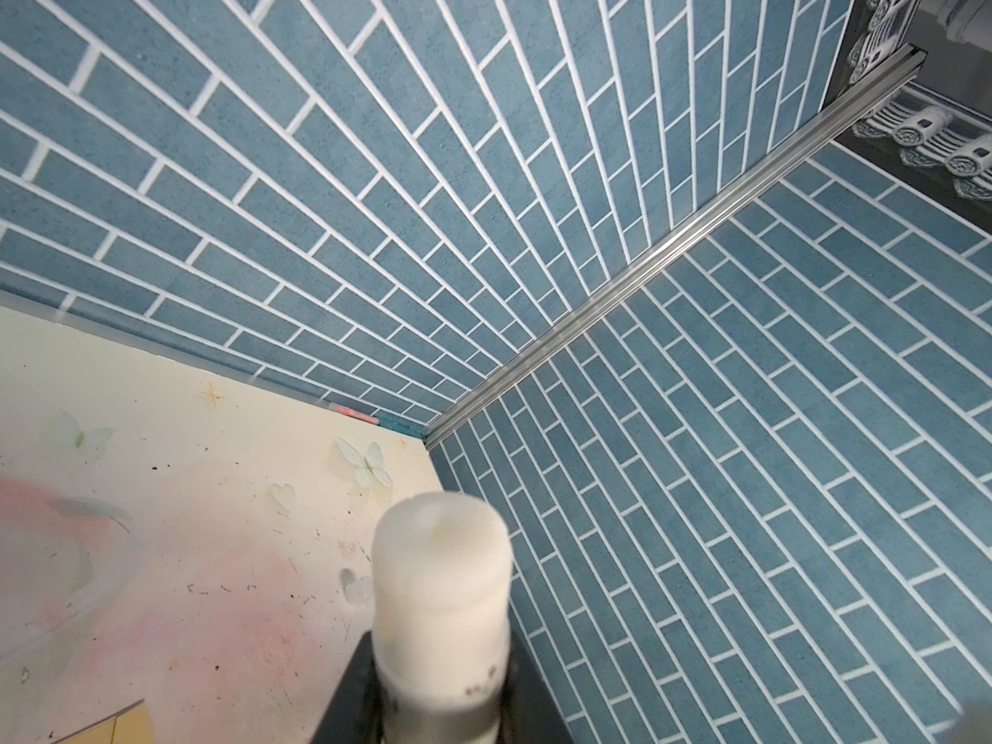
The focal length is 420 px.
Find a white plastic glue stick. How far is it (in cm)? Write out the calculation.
Pixel: (442, 553)
Endpoints: (374, 618), (507, 618)
Apparent size = 507 - 374 = 133 px
Physical size ≈ 2.2 cm
Distance = focal length × physical size / apparent size = 420 × 2.2 / 133 = 6.9 cm
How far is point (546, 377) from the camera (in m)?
0.819
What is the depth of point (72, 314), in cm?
42.7
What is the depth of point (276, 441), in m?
0.525
